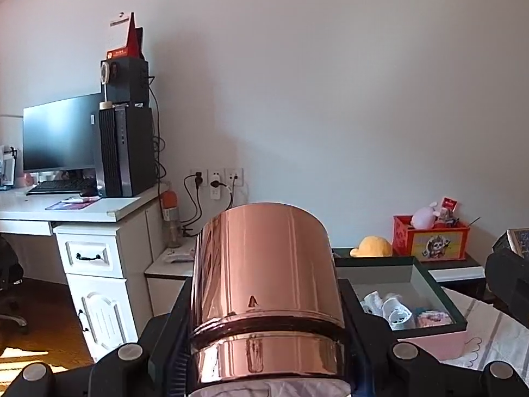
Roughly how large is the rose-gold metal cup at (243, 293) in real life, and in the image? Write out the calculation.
True size ≈ 4.1 cm
Edge pixels: (192, 297), (337, 288)
Size in pixels = √((337 - 192)² + (297 - 288)²) = 145 px
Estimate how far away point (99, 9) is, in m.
1.452
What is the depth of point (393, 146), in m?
1.494
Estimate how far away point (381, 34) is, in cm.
138.8
